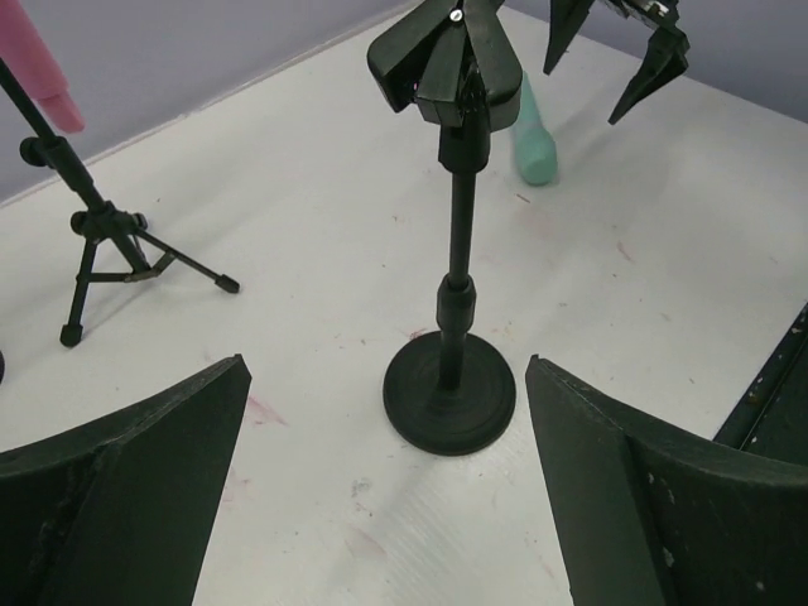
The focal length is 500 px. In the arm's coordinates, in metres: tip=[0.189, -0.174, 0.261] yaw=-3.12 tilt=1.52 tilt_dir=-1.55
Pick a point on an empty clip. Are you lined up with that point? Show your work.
Empty clip: pixel (448, 61)
Where the gripper would land if lowered vertically: (414, 549)
Offset right in the picture ≈ 0.023 m
Offset up in the picture ≈ 0.084 m
Picture right, in the arm's axes = (cos(yaw), sin(yaw)) = (cos(-3.12), sin(-3.12)) = (-1.000, -0.022)
Picture up, in the arm's axes = (-sin(yaw), cos(yaw)) = (0.022, -1.000)
Move = offset right × picture right + offset up × picture up = 0.023 × (-1.000, -0.022) + 0.084 × (0.022, -1.000) = (-0.021, -0.085) m
Goal = tip + move = (0.189, -0.174) + (-0.021, -0.085) = (0.168, -0.259) m
Length of the move = √((-0.021)² + (-0.085)²) = 0.088 m
Lined up (within 0.02 m)? 0.088 ≥ 0.02, so no
